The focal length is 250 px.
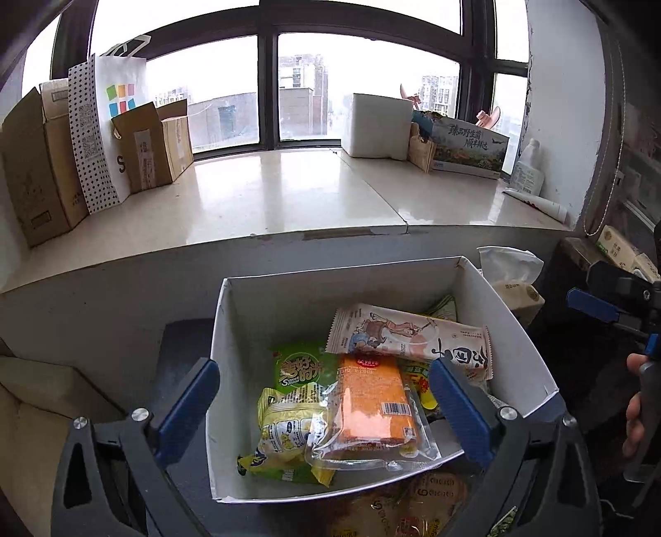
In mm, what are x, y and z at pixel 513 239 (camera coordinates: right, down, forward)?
(357, -89, 382)

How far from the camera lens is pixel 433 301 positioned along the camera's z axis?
0.32 m

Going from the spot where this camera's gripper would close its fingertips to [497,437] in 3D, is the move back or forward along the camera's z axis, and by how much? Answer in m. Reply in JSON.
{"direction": "back", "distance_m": 0.075}

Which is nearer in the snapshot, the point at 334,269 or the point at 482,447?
the point at 482,447

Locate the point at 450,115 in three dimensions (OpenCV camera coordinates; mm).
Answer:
(482, -659, 730)

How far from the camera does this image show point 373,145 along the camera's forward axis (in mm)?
587

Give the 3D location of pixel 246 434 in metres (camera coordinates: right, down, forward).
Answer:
(-0.081, 0.150, 0.217)

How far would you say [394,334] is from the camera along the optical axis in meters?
0.25

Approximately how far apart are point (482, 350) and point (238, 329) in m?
0.27

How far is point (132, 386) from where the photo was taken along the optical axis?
17.79 inches

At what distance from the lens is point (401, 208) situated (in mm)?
368

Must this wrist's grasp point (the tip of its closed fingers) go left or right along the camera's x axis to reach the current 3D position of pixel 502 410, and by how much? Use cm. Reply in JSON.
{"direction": "right", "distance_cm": 6.1}

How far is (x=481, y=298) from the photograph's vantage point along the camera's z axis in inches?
10.36

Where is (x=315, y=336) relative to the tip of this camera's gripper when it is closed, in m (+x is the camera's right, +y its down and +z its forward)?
(-0.013, 0.029, 0.187)

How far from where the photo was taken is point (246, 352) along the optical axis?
11.78 inches

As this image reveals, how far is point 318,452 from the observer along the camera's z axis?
0.14 m

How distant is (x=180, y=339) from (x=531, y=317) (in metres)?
0.55

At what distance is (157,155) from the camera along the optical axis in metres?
0.43

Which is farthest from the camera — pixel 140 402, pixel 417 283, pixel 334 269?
pixel 140 402

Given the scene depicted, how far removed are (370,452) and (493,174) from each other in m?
0.83

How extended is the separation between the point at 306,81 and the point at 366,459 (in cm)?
88.5

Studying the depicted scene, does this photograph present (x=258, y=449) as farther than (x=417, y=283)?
No

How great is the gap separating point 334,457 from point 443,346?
0.16m

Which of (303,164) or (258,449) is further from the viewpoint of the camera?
(303,164)

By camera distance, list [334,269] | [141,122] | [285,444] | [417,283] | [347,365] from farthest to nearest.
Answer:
1. [141,122]
2. [417,283]
3. [334,269]
4. [347,365]
5. [285,444]

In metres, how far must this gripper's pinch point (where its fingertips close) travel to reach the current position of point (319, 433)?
0.07

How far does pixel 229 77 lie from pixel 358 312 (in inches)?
30.98
